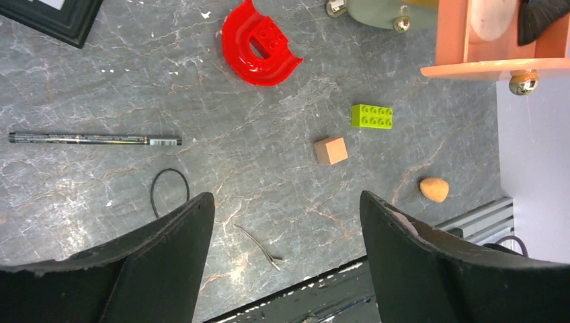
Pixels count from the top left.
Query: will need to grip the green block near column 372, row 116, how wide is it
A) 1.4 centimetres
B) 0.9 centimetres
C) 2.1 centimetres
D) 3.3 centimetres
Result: D
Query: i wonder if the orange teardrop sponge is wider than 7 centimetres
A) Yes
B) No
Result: B
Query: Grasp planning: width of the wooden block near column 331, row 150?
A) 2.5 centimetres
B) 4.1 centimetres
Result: B
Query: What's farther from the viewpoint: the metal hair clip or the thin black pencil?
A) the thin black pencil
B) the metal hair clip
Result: B
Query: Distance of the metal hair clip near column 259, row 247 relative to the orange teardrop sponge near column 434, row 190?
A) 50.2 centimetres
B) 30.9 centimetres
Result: B
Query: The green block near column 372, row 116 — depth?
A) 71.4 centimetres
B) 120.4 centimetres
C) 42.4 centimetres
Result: C
